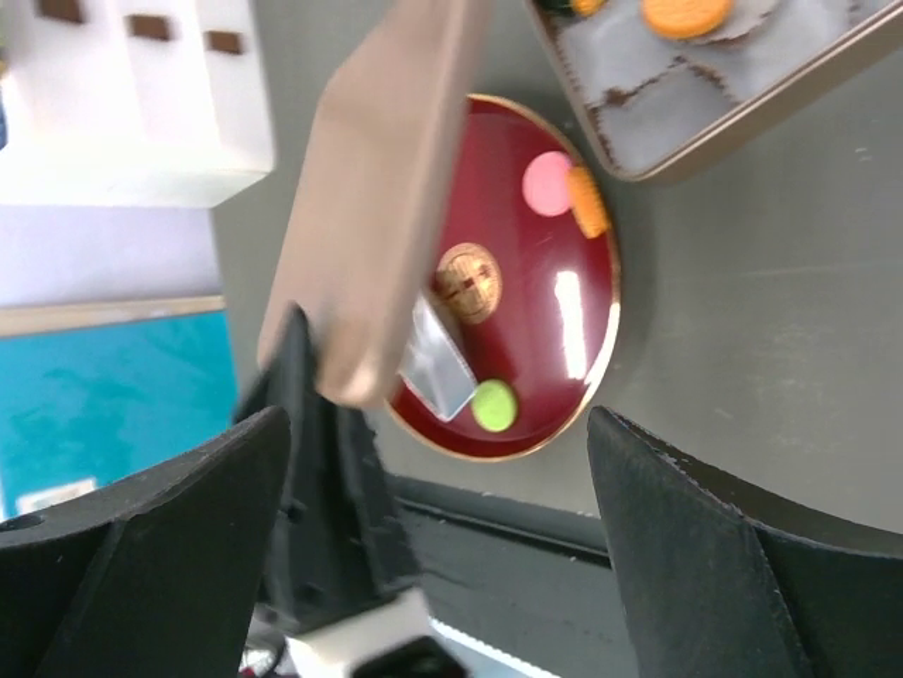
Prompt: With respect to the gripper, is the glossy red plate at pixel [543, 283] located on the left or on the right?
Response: Right, that's it.

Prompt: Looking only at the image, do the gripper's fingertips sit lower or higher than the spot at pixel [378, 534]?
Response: The gripper's fingertips are higher in the image.

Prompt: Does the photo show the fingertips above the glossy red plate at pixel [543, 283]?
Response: No.

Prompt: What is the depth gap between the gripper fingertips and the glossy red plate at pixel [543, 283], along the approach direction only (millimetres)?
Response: Around 233 millimetres forward.

